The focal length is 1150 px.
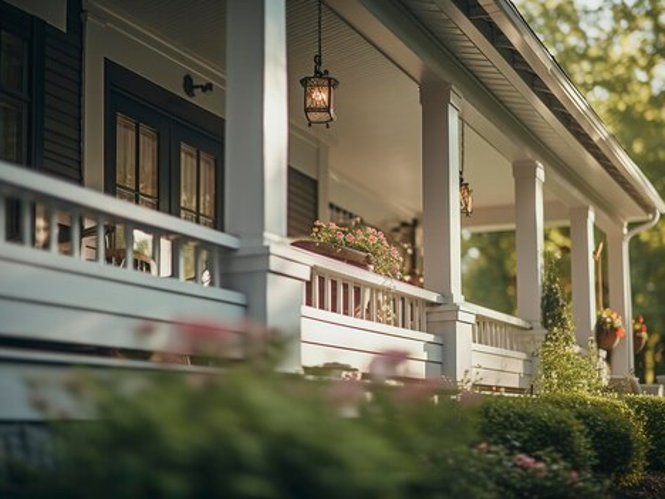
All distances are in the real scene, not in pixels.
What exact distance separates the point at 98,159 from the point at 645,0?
21946 mm

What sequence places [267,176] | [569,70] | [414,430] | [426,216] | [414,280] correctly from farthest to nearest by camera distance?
[569,70] → [414,280] → [426,216] → [267,176] → [414,430]

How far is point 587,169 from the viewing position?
48.0 feet

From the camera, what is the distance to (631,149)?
89.1 feet

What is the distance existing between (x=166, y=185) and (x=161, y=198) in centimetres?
17

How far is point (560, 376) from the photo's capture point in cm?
1247

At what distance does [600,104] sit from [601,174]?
1575cm

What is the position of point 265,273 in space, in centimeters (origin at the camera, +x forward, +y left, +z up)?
(663, 39, -14)

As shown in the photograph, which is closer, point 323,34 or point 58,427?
point 58,427

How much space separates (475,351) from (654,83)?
1936 cm

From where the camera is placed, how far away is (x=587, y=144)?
13.7m

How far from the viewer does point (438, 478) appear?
18.7ft

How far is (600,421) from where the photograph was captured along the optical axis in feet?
28.5

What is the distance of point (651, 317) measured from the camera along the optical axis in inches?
1050

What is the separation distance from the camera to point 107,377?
4280 mm

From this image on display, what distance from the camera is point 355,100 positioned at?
1273 cm

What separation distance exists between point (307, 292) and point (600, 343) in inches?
320

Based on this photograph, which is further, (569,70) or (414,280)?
(569,70)

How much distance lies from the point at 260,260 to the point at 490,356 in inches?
205

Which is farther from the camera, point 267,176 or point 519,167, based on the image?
point 519,167

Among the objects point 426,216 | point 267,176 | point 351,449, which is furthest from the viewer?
point 426,216

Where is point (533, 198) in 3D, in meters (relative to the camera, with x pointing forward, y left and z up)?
(12.71, -2.22, 0.57)

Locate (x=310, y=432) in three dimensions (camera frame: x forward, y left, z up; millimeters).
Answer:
(3916, 75, -622)
